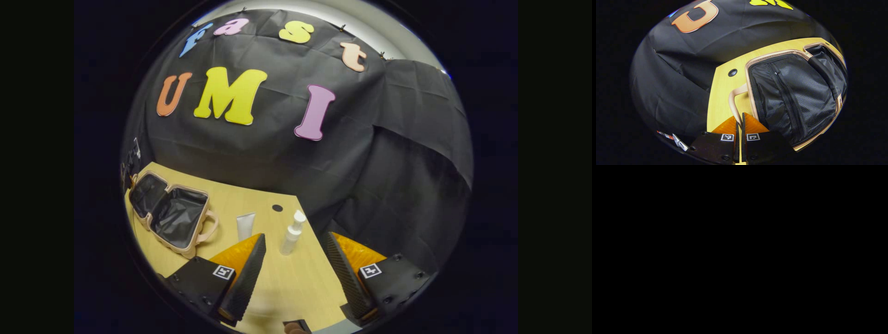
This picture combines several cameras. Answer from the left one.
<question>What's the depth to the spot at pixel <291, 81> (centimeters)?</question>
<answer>Maybe 62 centimeters.</answer>
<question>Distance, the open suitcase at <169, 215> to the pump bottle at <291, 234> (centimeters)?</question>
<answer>Somewhere around 43 centimeters.</answer>
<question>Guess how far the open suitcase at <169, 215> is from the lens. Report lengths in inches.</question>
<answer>That's 15 inches.</answer>
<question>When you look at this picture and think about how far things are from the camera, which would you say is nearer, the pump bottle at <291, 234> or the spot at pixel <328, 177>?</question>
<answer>The pump bottle at <291, 234>, it seems.</answer>
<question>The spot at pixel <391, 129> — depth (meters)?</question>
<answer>The spot at pixel <391, 129> sits about 0.74 meters away.</answer>
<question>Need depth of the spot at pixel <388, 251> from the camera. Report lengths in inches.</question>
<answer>Looks like 28 inches.</answer>
